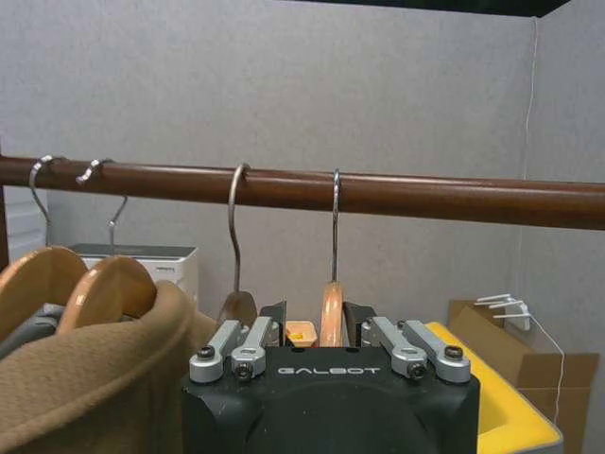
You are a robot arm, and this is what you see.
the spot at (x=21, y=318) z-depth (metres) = 0.27
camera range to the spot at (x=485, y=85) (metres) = 1.82
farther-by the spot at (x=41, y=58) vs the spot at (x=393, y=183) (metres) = 1.45
